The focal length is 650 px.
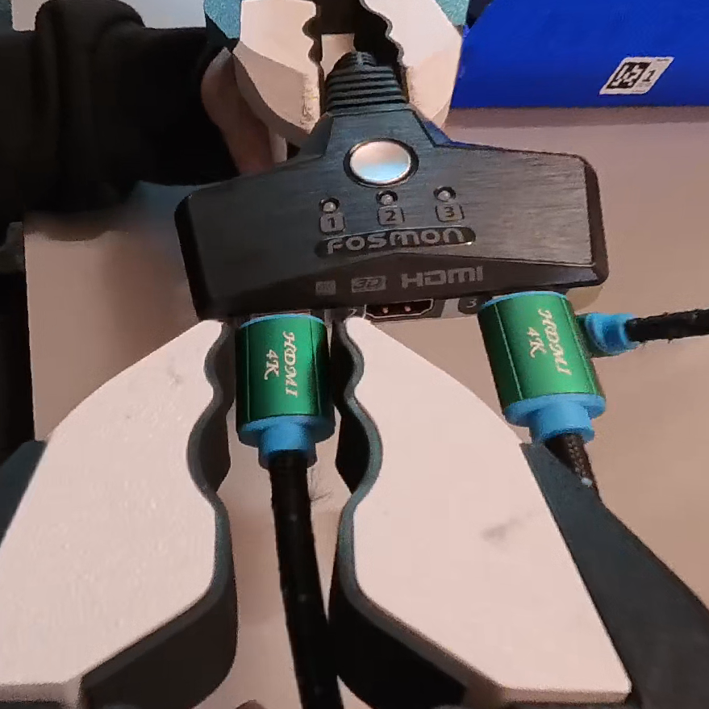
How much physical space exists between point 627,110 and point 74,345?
432 mm

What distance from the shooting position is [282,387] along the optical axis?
128 millimetres

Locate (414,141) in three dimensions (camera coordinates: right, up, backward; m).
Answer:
(0.013, 0.050, -0.159)

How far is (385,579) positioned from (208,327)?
6.3cm

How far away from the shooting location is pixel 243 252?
143mm

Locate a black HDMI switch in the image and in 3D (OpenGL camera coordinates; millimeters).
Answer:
(389, 241), at (6, 24, -143)

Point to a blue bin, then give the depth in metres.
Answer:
[683, 31], 0.450 metres

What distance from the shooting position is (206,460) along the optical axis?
3.75 inches

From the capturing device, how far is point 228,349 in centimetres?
12.2

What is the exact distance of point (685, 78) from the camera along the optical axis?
49.7 cm

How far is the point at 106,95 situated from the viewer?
0.301 meters

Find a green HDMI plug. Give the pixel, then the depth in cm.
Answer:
(279, 375), 12.9 cm

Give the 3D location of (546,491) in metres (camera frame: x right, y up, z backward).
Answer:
(0.025, -0.018, -0.089)

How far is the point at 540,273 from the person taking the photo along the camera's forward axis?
146 millimetres

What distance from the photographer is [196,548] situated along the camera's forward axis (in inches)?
2.96
